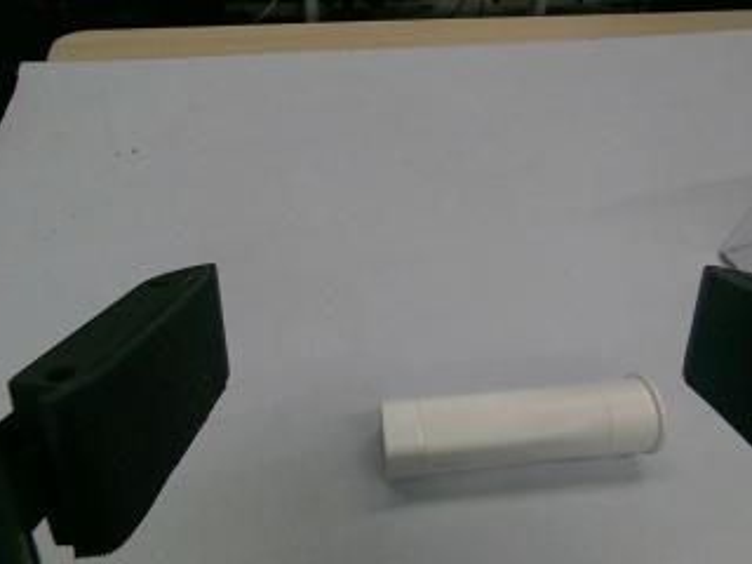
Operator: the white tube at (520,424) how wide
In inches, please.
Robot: 0.9 in.
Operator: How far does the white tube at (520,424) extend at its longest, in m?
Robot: 0.089 m.
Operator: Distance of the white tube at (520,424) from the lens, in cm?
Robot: 15.8 cm.
